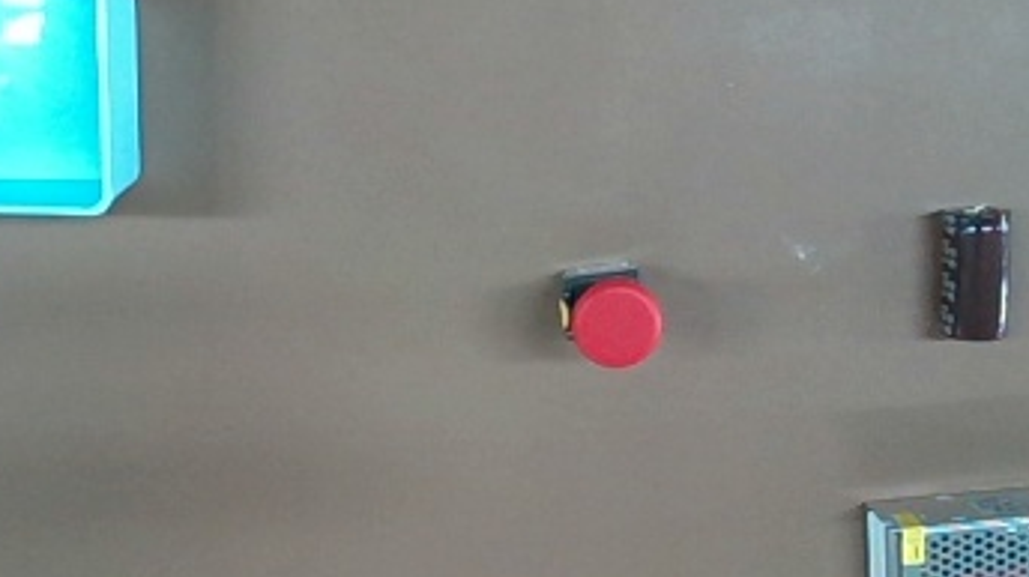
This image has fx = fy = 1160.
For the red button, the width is 38 millimetres.
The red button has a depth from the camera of 499 millimetres.
